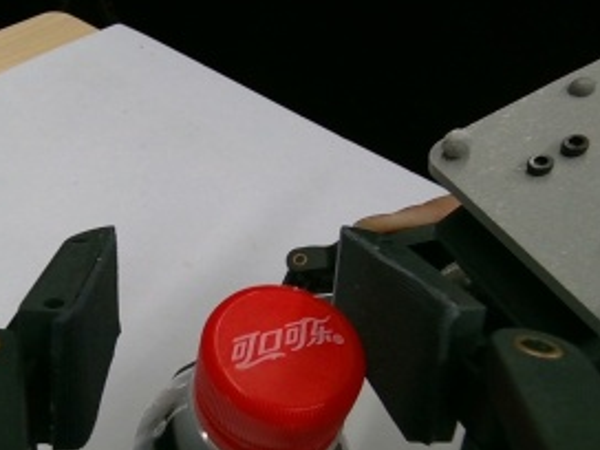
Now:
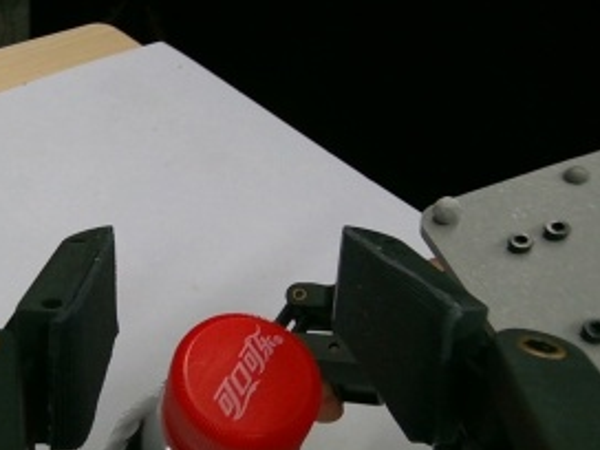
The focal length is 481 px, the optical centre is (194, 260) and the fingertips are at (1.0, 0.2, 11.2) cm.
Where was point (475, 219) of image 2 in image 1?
[486, 148]
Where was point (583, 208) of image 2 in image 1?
[596, 119]
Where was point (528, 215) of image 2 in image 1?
[540, 135]
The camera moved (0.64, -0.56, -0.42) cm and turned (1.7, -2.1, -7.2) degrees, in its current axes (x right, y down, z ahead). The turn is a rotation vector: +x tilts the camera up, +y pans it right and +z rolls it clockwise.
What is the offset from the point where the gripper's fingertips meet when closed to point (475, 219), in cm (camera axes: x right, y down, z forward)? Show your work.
In image 1: (486, 148)
Lens distortion: small
With the camera's turn undone = (486, 148) rotated by (-1.7, 2.1, 7.2) degrees = (520, 200)
Parallax in x = 520 - 475 = 45 px
Pixels from centre = 520 - 194 = 326 px
Depth = (focal length × move right - pixels from centre × move ahead) / parallax = (481 × 0.64 - 326 × (-0.42)) / 45 = (307.84 - (-136.92)) / 45 = 444.76 / 45 = 9.9 cm
Right of the camera = (x - centre x) × depth / focal length = (475 - 194) × 9.9 / 481 = 5.8 cm
Down from the camera = (y - centre y) × depth / focal length = (219 - 260) × 9.9 / 481 = -0.8 cm
Offset = (right, down, depth) - fingertips = (5.8, -0.8, 9.9) - (1.0, 0.2, 11.2) = (4.8, -1.0, -1.3) cm
Between the fingers? maybe
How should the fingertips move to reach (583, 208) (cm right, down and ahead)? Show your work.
In image 1: (596, 119)
Lens distortion: small
With the camera's turn undone = (596, 119) rotated by (-1.7, 2.1, 7.2) degrees = (638, 184)
Parallax in x = 638 - 583 = 55 px
Pixels from centre = 638 - 194 = 444 px
Depth = (focal length × move right - pixels from centre × move ahead) / parallax = (481 × 0.64 - 444 × (-0.42)) / 55 = (307.84 - (-186.48)) / 55 = 494.32 / 55 = 9.0 cm
Right of the camera = (x - centre x) × depth / focal length = (583 - 194) × 9.0 / 481 = 7.3 cm
Down from the camera = (y - centre y) × depth / focal length = (208 - 260) × 9.0 / 481 = -1.0 cm
Offset = (right, down, depth) - fingertips = (7.3, -1.0, 9.0) - (1.0, 0.2, 11.2) = (6.3, -1.2, -2.2) cm
Between the fingers? no
